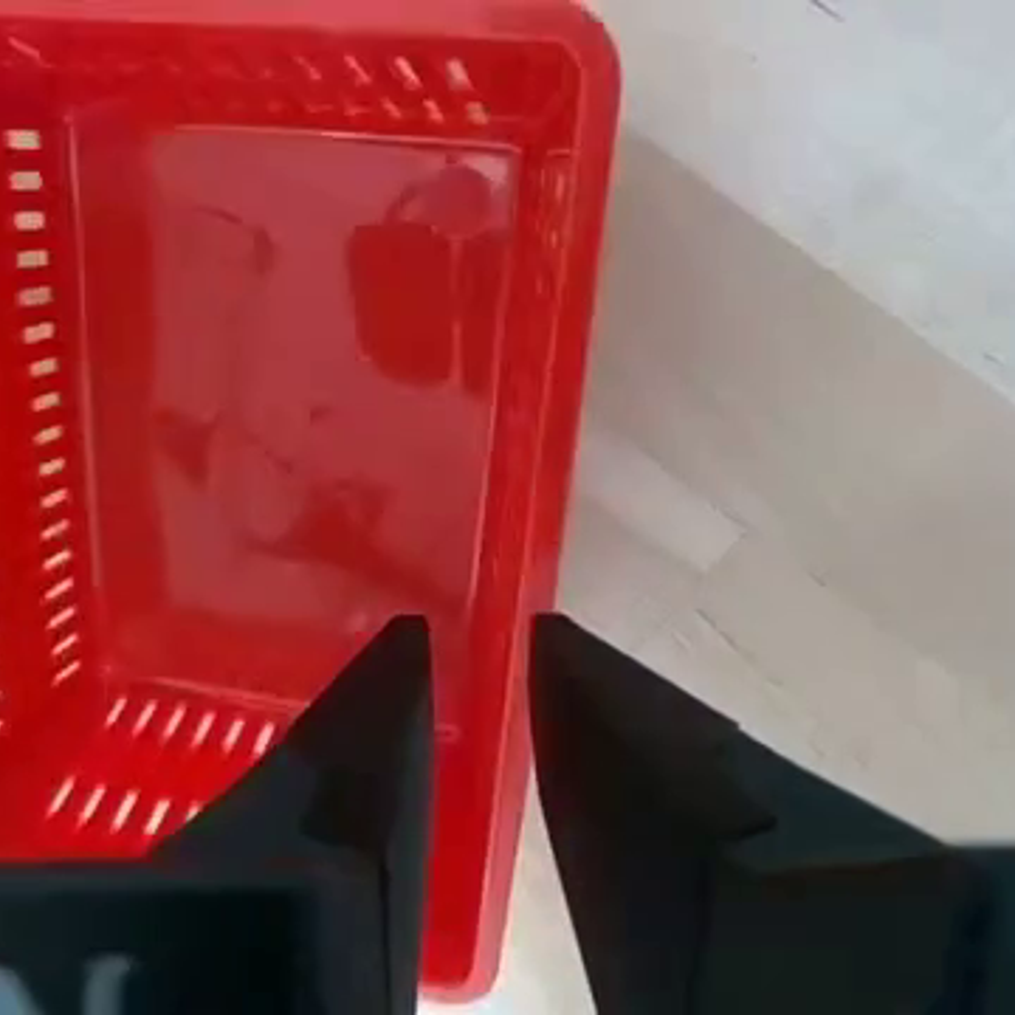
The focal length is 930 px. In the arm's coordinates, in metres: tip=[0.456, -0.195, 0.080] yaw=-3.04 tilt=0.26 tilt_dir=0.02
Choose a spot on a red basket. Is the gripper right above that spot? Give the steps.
Red basket: at (207, 398)
Going straight down, the gripper lands at: (559, 456)
Error right in the picture ≈ -0.070 m
Error up in the picture ≈ 0.011 m
Picture right, in the arm's axes = (cos(yaw), sin(yaw)) = (cos(-3.04), sin(-3.04)) = (-0.995, -0.101)
Picture up, in the arm's axes = (-sin(yaw), cos(yaw)) = (0.101, -0.995)
Move = error right × picture right + error up × picture up = -0.070 × (-0.995, -0.101) + 0.011 × (0.101, -0.995) = (0.071, -0.004) m
Target = tip + move = (0.456, -0.195) + (0.071, -0.004) = (0.527, -0.199) m
Distance to move = √(0.071² + (-0.004)²) = 0.071 m
Lined up (within 0.02 m)? 0.071 ≥ 0.02, so no
